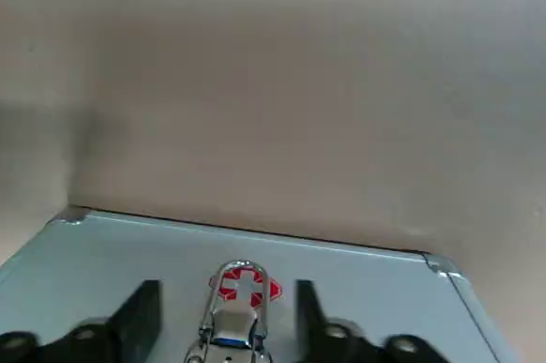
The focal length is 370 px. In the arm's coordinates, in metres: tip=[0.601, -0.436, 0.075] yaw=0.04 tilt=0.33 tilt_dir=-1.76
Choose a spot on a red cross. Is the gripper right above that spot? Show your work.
Red cross: at (243, 289)
Going straight down, the gripper lands at: (229, 295)
Gap right in the picture ≈ 0.005 m
Gap up in the picture ≈ -0.006 m
Picture right, in the arm's axes = (cos(yaw), sin(yaw)) = (cos(0.04), sin(0.04)) = (0.999, 0.040)
Picture up, in the arm's axes = (-sin(yaw), cos(yaw)) = (-0.040, 0.999)
Move = gap right × picture right + gap up × picture up = 0.005 × (0.999, 0.040) + (-0.006) × (-0.040, 0.999) = (0.005, -0.006) m
Target = tip + move = (0.601, -0.436) + (0.005, -0.006) = (0.606, -0.442) m
Length of the move = √(0.005² + (-0.006)²) = 0.008 m
Lined up (within 0.02 m)? 0.008 < 0.02, so yes
